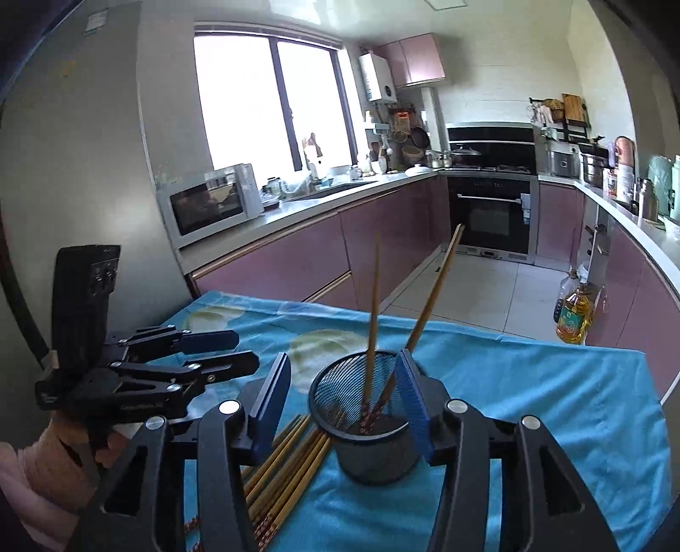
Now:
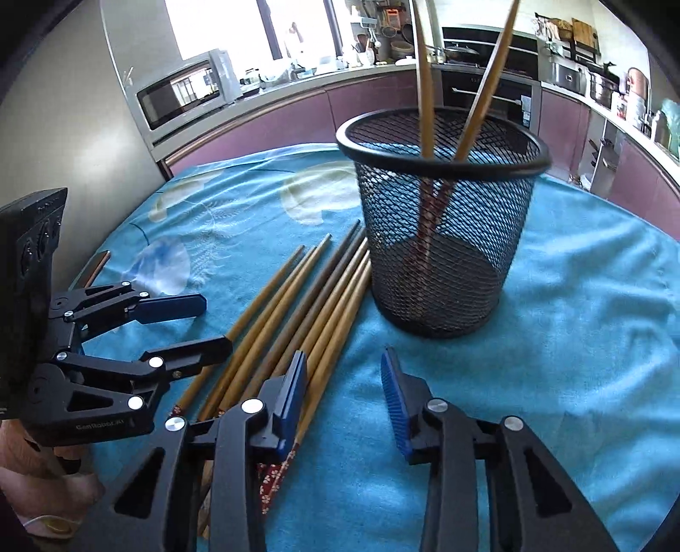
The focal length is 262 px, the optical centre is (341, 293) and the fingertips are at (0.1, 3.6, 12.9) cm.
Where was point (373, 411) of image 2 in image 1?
[329, 519]
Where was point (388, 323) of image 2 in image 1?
[344, 474]
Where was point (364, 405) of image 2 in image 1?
[323, 514]
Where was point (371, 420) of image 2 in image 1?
[328, 524]
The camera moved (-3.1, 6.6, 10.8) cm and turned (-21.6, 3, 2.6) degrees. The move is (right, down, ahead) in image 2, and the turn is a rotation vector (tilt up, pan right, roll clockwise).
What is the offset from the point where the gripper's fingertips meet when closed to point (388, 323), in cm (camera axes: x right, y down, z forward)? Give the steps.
Match in image 1: (344, 474)
Lens distortion: noticeable, but triangulation still works here
Corrected for the turn = (344, 474) rotated by (21.6, -3, -2.6) degrees = (336, 354)
Disparity in x = 336 - 388 = -52 px
Pixels from centre = 336 - 341 = -5 px
Depth = (focal length * move right - pixels from centre * move ahead) / disparity = (262 * (-3.1) - (-5) * 10.8) / (-52) = (-812.2 - (-54)) / (-52) = -758.2 / (-52) = 14.6 cm
Right of the camera = (x - centre x) * depth / focal length = (388 - 341) * 14.6 / 262 = 2.6 cm
Down from the camera = (y - centre y) * depth / focal length = (323 - 293) * 14.6 / 262 = 1.7 cm
From the fingertips = (right, down, depth) - fingertips = (2.6, 1.7, 14.6) - (0.1, 3.6, 12.9) = (2.5, -1.9, 1.7) cm
Is that point where the fingertips would close? no
